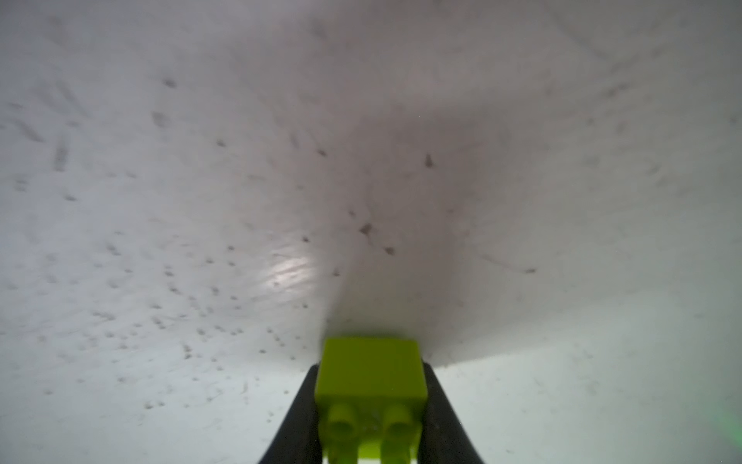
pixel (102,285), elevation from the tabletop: 0.0 cm
